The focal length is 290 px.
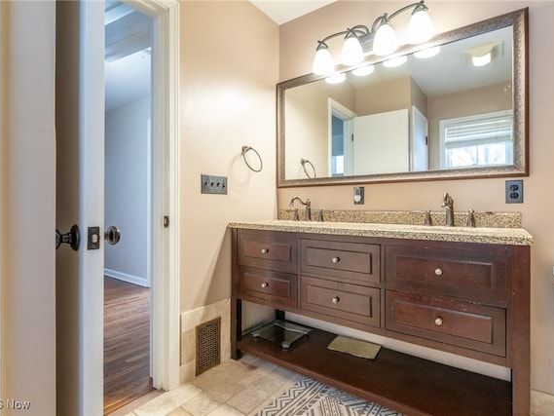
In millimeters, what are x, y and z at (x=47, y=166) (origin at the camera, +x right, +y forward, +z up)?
(-449, 587, 82)

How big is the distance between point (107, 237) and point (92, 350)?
267 mm

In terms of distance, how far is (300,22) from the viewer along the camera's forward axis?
7.17 feet

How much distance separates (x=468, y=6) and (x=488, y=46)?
255 mm

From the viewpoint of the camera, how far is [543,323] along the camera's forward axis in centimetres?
133

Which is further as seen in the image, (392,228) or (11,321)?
(392,228)

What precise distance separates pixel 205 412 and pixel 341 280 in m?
0.89

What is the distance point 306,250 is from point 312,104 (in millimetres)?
1181

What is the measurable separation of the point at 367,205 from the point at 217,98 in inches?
46.1

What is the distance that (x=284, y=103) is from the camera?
7.42 ft

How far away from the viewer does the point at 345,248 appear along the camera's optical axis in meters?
1.41

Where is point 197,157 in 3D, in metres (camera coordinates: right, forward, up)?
(-0.46, 1.71, 0.30)

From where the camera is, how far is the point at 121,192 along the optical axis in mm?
3982

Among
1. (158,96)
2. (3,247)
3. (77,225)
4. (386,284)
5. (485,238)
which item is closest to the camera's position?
(3,247)

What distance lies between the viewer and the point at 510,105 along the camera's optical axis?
1405 millimetres

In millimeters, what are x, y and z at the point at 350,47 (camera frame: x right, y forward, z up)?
(470, 1819, 1014)

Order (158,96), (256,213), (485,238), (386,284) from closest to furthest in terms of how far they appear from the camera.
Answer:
(485,238) → (386,284) → (158,96) → (256,213)

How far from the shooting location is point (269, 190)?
223 centimetres

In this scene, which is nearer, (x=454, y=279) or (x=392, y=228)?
(x=454, y=279)

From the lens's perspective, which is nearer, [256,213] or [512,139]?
[512,139]

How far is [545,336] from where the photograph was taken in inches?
52.0

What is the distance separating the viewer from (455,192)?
155 cm

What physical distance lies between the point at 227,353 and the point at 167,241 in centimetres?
83
